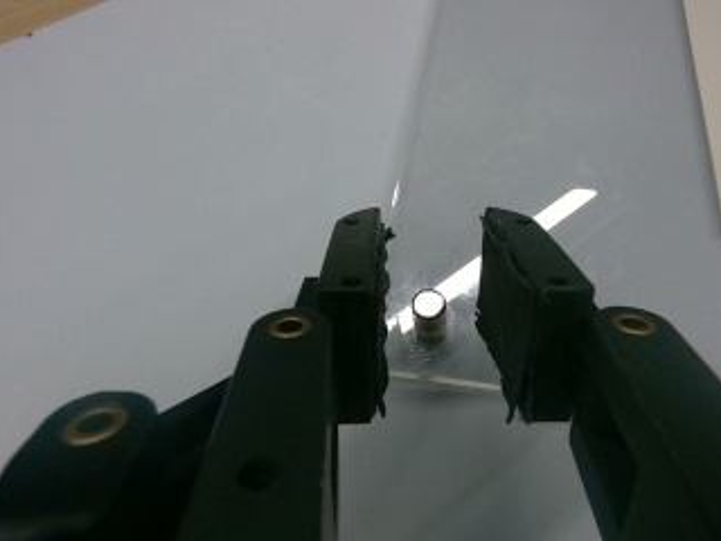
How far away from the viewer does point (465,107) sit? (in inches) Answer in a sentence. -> In camera coordinates, point (465,107) has a depth of 6.3in.
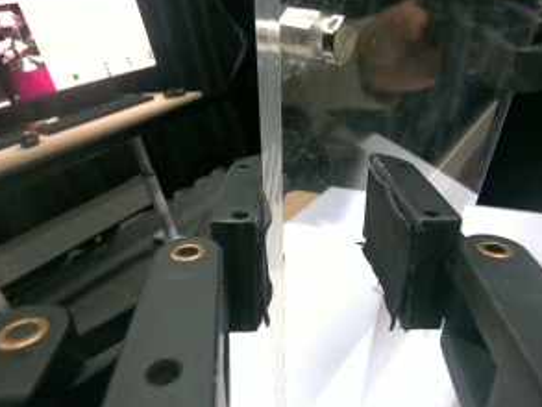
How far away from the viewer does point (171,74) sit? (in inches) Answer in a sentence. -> In camera coordinates, point (171,74) has a depth of 93.0in.
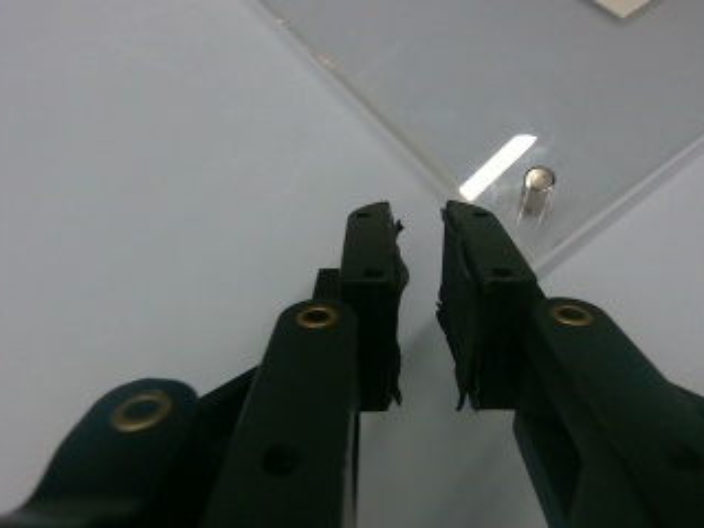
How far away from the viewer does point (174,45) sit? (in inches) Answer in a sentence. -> In camera coordinates, point (174,45) has a depth of 7.5in.
